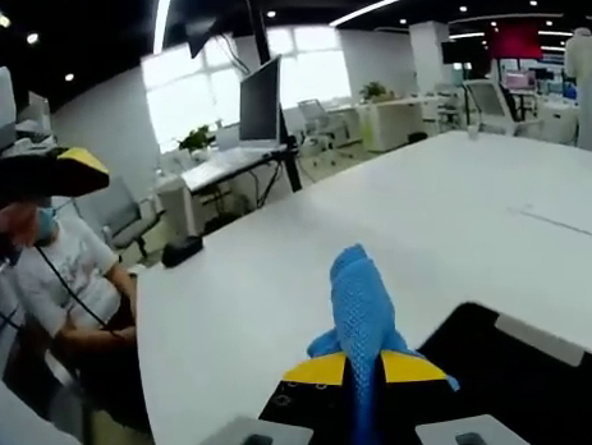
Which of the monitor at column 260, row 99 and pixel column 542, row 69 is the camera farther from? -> pixel column 542, row 69
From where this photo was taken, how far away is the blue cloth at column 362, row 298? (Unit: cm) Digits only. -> 12
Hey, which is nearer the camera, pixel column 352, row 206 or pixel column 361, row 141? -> pixel column 352, row 206
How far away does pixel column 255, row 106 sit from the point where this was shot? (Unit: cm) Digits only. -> 79
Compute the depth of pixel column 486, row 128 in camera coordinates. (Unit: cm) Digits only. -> 167
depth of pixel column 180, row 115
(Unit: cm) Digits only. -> 402
